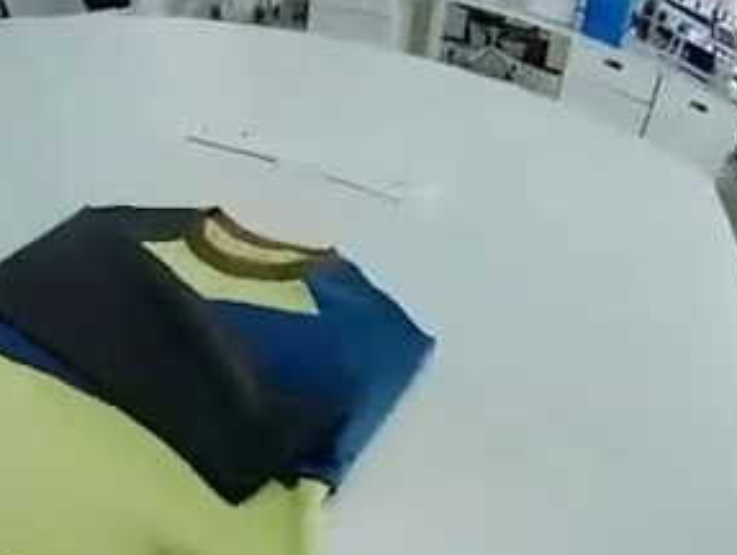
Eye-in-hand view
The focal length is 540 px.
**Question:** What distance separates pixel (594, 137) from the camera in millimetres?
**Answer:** The depth is 883 millimetres.

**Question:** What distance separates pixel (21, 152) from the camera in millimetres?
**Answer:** The depth is 559 millimetres.

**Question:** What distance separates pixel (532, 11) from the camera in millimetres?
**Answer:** The depth is 2118 millimetres.

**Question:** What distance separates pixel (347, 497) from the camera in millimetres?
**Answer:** The depth is 290 millimetres.

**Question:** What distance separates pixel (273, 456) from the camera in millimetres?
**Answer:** The depth is 296 millimetres.

